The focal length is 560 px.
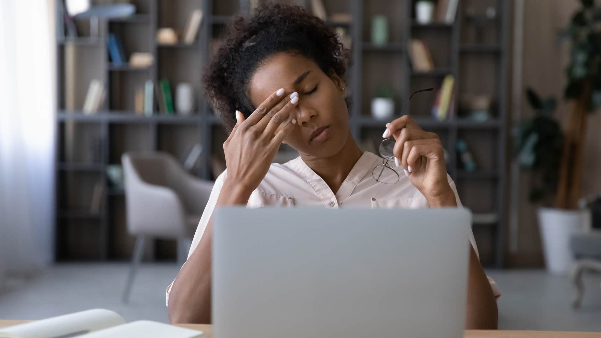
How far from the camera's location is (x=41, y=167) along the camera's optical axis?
167 inches

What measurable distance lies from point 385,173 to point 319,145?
200 mm

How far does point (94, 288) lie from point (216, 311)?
3.29 m

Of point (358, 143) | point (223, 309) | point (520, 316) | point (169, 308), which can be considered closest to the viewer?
point (223, 309)

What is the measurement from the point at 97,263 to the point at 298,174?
3.48 metres

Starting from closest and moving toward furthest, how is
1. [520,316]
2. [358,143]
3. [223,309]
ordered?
[223,309] → [520,316] → [358,143]

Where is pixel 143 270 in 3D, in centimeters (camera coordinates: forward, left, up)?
(417, 116, -75)

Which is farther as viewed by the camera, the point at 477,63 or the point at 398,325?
the point at 477,63

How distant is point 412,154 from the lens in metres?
1.08

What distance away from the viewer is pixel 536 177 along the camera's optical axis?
14.9 ft

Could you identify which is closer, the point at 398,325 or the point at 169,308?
the point at 398,325

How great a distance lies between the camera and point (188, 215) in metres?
3.88

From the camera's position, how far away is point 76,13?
108 inches

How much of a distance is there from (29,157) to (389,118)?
2.68m

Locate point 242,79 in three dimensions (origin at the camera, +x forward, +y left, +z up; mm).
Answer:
(1364, 140, 217)

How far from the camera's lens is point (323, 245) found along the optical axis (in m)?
0.61

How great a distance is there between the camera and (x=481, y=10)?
14.6 ft

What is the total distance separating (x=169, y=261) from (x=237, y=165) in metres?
3.57

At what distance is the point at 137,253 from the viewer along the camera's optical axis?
3.42 metres

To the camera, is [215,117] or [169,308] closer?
[169,308]

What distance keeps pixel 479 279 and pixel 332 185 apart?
1.36 feet

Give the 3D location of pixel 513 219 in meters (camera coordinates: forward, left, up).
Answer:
(4.58, -1.73, -0.41)

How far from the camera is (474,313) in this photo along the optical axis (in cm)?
108
